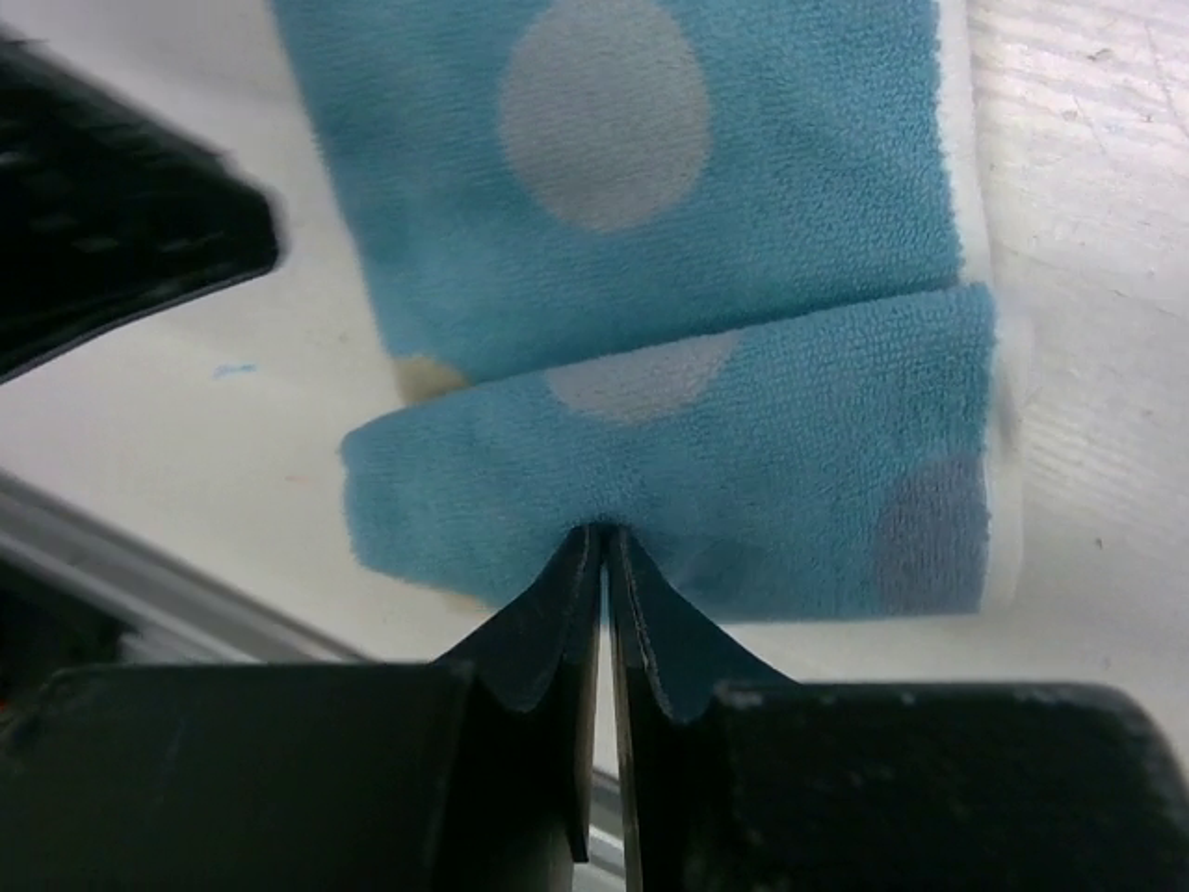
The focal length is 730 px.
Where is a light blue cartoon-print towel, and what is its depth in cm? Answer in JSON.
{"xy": [675, 233], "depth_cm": 14.9}
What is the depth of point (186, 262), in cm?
10.4
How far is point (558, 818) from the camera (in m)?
0.059
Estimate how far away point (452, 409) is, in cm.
16.1
